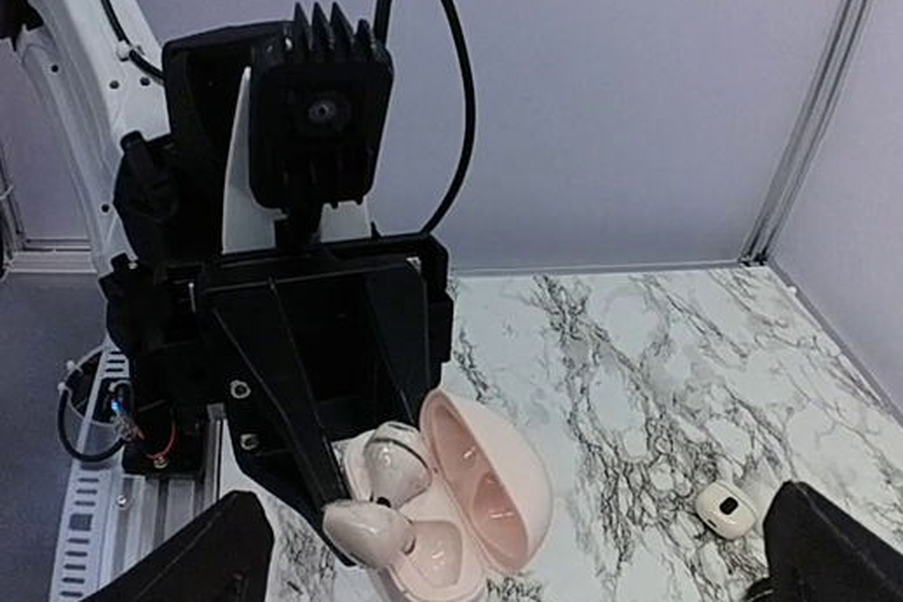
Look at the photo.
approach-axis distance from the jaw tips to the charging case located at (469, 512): 2.0 cm
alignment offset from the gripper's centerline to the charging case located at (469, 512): left 1.1 cm, down 2.2 cm
